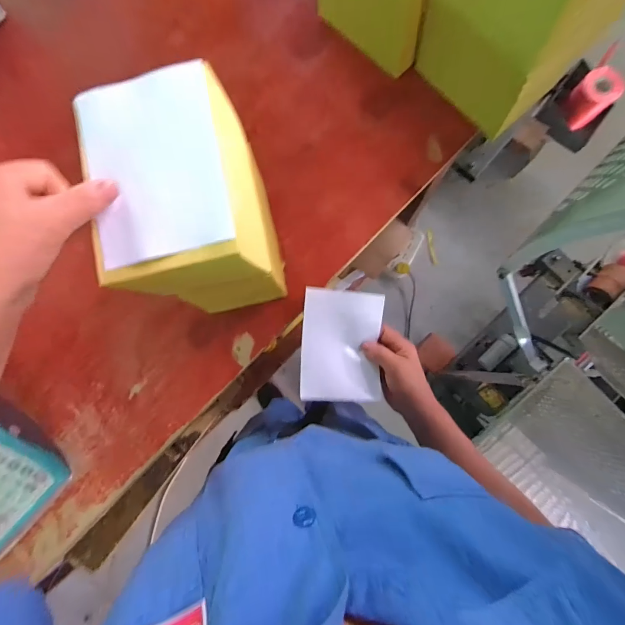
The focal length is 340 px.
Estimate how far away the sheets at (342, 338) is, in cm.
47.3
